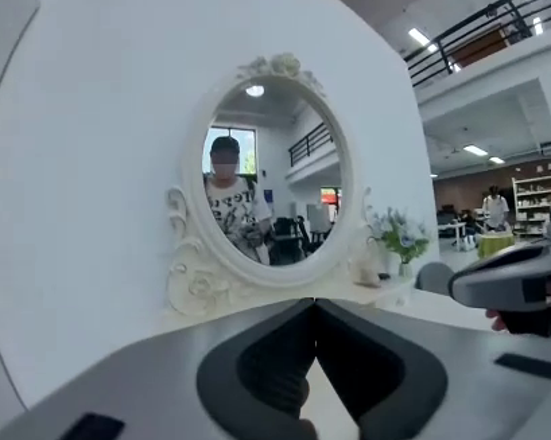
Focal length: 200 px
<question>Which of the spot at pixel 251,135 and the spot at pixel 154,182 is the camera farther from?</question>
<answer>Farther: the spot at pixel 251,135</answer>
<question>Find out if the spot at pixel 127,256 is farther than 22 cm from the camera</question>
<answer>yes</answer>
<question>Which has the lower depth value, the spot at pixel 284,53 or the spot at pixel 426,294?</question>
<answer>the spot at pixel 284,53</answer>
<question>I need to know which of the spot at pixel 323,42 and the spot at pixel 185,215 is farther from the camera.</question>
<answer>The spot at pixel 323,42 sits farther back.</answer>
<question>Distance of the spot at pixel 284,53 relative to the spot at pixel 154,182 (centimeters)?</question>
<answer>Somewhere around 54.2 cm.</answer>
